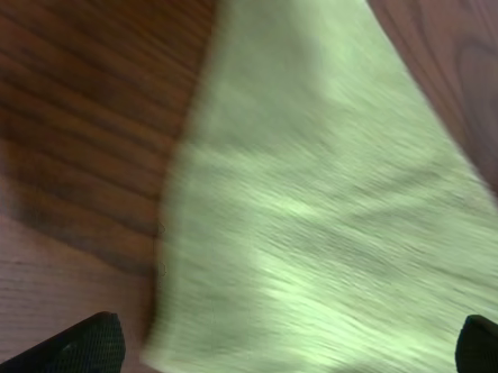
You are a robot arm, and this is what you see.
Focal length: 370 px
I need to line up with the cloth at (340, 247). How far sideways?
Right 3.8 cm.
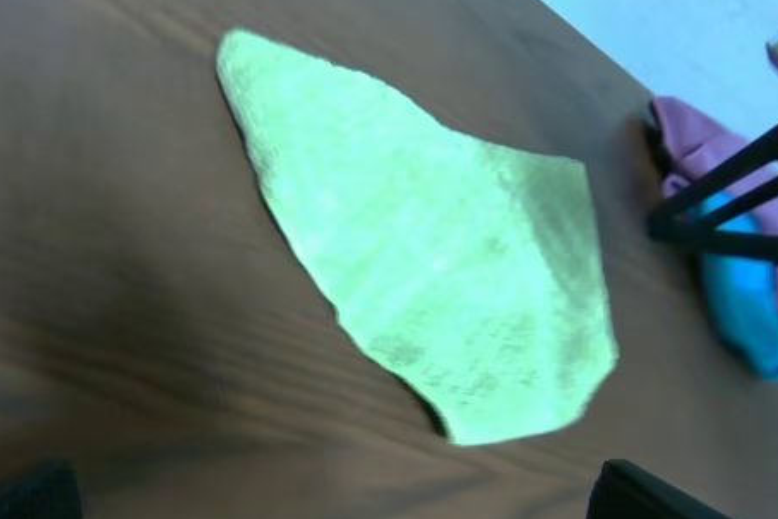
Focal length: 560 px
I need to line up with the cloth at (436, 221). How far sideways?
Right 6.0 cm.
